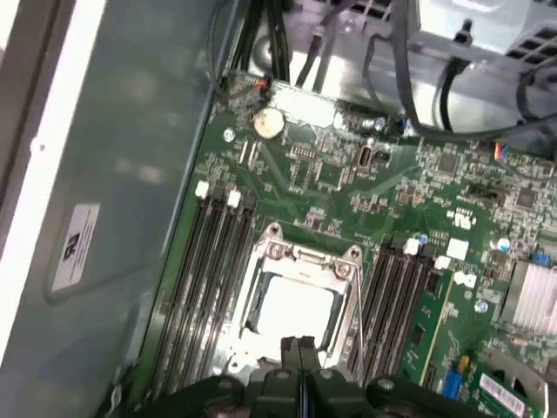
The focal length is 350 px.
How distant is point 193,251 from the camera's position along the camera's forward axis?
0.754ft

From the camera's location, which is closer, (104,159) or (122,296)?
(104,159)

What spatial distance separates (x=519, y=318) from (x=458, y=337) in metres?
0.040

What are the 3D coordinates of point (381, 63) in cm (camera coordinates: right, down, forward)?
(7.5, -10.8, 24.7)

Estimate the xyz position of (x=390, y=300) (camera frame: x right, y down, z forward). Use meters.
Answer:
(0.075, 0.058, 0.229)

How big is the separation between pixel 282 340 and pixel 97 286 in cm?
8.4

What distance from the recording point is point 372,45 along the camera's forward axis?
0.596 feet

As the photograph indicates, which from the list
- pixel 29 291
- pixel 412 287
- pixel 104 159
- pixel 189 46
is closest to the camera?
pixel 29 291

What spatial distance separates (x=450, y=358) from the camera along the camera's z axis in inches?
9.19

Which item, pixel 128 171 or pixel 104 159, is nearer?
pixel 104 159

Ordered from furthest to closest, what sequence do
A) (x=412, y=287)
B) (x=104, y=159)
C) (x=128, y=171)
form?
(x=412, y=287) > (x=128, y=171) > (x=104, y=159)

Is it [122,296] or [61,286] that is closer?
[61,286]

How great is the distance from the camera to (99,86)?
0.108 m

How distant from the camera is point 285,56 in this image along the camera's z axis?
0.243 metres

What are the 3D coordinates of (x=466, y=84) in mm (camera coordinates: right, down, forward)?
(136, -94, 247)

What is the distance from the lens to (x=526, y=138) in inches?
9.60

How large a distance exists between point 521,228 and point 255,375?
0.709ft

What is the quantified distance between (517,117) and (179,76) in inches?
9.26

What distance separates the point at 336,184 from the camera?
0.764 ft

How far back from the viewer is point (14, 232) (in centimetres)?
7.9

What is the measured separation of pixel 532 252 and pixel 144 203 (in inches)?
9.88

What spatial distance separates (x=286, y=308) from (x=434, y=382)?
11.5 cm

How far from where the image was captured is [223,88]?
23.1cm
